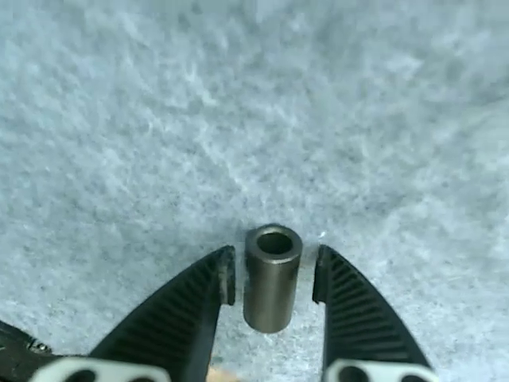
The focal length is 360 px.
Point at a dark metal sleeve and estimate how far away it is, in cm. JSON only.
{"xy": [272, 295], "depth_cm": 11.3}
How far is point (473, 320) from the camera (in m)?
0.133
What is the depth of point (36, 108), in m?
0.101
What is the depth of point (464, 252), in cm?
11.3
